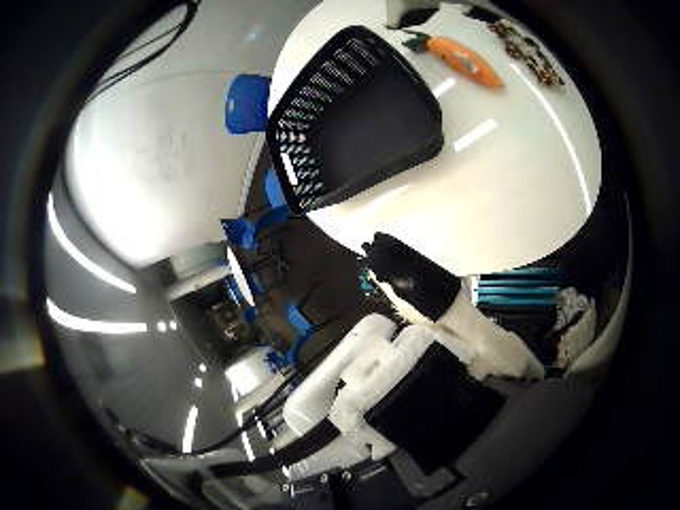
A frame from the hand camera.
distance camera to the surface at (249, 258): 4.03 m
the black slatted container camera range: 0.32 m
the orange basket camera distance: no orange basket in view
